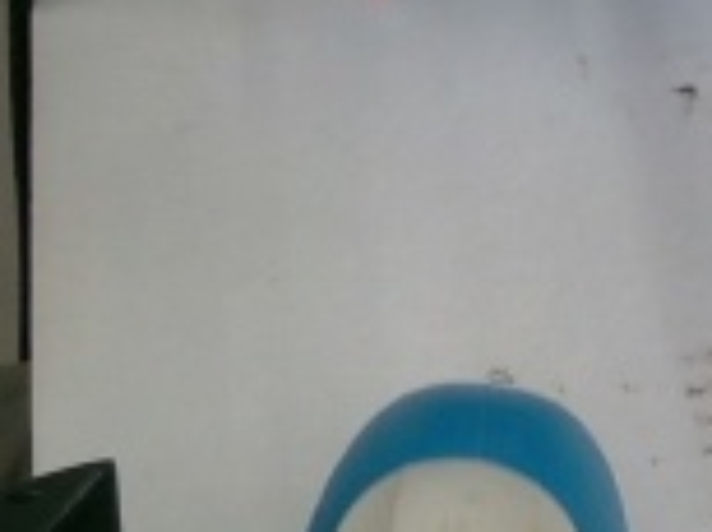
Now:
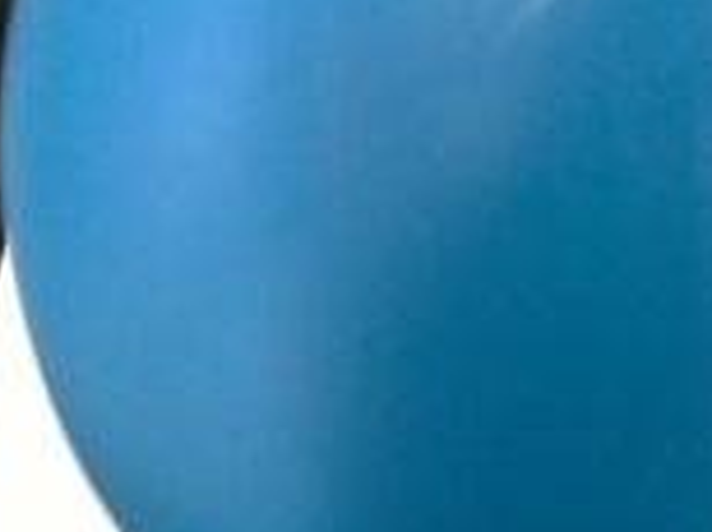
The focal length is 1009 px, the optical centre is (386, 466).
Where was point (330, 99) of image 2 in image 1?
out of view
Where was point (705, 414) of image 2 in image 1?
out of view
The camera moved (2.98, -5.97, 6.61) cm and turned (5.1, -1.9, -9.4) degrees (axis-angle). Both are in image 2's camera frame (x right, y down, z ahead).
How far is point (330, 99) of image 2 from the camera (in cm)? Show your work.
Same point in image 1: out of view, so can't triangulate
Depth by eye: about 4.0 cm
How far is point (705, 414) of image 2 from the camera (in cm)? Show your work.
Same point in image 1: out of view, so can't triangulate
Depth by eye: about 4.2 cm
